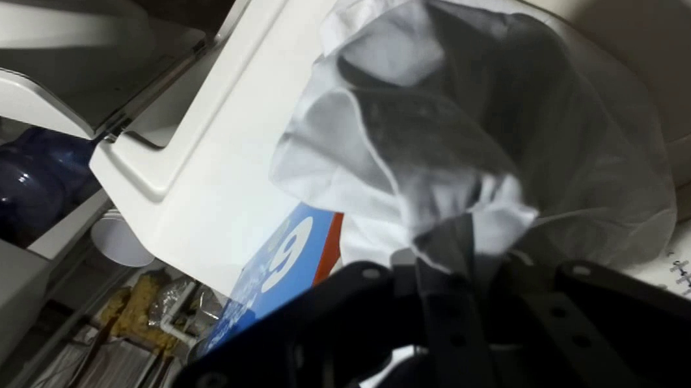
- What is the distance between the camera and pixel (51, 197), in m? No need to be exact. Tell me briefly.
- 1.6 metres, roughly.
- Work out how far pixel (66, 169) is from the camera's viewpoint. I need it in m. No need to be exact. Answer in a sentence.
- That's 1.6 metres.
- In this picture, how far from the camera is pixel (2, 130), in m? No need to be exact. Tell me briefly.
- Depth: 1.9 metres.
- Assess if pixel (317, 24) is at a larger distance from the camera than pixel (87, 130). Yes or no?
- no
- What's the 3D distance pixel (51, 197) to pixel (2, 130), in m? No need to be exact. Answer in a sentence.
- They're about 0.5 metres apart.
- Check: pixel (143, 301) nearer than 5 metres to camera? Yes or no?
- yes
